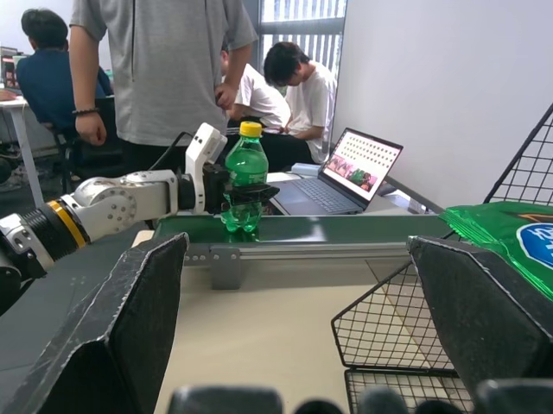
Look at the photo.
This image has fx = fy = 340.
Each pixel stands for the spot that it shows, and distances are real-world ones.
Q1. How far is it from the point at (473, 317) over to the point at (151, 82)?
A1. Approximately 110.2 centimeters

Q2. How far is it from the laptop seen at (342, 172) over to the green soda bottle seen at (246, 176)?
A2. Approximately 76.0 centimeters

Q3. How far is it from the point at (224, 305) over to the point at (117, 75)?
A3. Approximately 88.5 centimeters

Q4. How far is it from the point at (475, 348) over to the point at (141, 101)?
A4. Approximately 111.5 centimeters

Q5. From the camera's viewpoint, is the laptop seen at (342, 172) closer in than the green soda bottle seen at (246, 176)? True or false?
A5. False

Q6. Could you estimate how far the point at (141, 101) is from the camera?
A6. Approximately 103.1 centimeters

